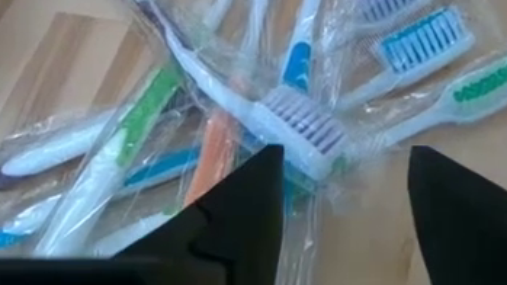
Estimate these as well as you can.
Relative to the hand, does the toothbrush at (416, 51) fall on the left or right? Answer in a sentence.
Compared with the jaws, the toothbrush at (416, 51) is off to the right.
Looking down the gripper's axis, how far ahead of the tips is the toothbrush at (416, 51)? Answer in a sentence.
Ignoring sideways offset, the toothbrush at (416, 51) is ahead of the fingertips along the gripper's axis by 5.2 cm.
